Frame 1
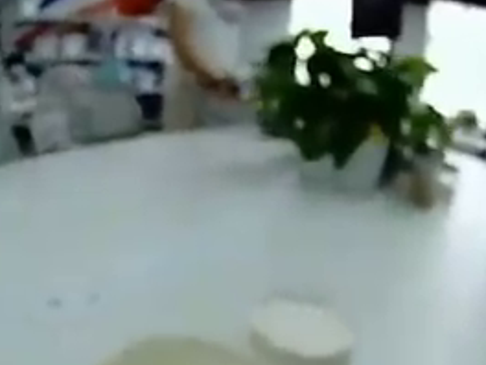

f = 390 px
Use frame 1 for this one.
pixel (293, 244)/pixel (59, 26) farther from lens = pixel (59, 26)
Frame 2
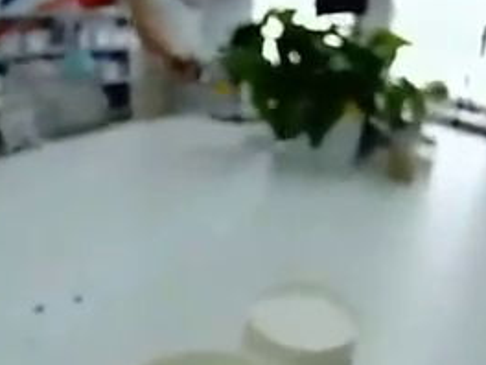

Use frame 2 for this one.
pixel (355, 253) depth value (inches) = 16
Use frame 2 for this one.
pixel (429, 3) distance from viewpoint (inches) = 172
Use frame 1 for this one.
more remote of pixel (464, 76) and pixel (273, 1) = pixel (273, 1)
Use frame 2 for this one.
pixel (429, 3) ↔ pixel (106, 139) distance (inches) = 197
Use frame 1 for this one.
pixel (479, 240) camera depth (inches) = 23
